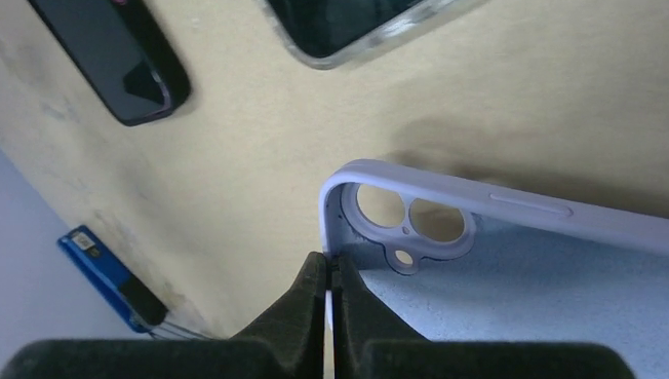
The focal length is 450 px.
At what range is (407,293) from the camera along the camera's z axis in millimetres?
151

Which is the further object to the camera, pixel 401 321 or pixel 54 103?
pixel 54 103

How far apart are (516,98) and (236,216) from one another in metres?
0.173

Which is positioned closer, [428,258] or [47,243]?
[428,258]

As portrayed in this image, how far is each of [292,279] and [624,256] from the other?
178 mm

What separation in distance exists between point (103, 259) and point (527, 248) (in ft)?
1.643

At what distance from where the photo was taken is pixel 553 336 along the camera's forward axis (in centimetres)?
13.0

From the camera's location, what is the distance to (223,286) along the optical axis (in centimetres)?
33.5

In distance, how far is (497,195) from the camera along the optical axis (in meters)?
0.108

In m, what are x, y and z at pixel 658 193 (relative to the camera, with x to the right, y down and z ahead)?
(0.075, 0.001, 0.102)

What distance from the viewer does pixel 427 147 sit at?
0.446 feet

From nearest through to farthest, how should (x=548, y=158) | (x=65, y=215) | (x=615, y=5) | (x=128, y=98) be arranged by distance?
(x=615, y=5) → (x=548, y=158) → (x=128, y=98) → (x=65, y=215)

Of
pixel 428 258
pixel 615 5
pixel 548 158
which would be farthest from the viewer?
pixel 428 258

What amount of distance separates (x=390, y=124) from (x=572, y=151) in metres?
0.052

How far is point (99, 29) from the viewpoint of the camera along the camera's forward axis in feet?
0.628

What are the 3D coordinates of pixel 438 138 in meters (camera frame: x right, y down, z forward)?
(0.030, -0.015, 0.131)

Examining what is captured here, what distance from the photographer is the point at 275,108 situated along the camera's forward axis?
0.553 ft

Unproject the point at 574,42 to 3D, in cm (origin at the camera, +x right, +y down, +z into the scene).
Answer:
(5.0, -3.1, 9.5)

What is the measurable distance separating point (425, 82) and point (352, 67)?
0.95 inches

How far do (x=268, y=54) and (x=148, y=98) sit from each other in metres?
0.078

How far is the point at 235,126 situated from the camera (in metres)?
0.194

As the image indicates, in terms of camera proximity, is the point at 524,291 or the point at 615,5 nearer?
the point at 615,5

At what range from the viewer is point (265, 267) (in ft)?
0.873
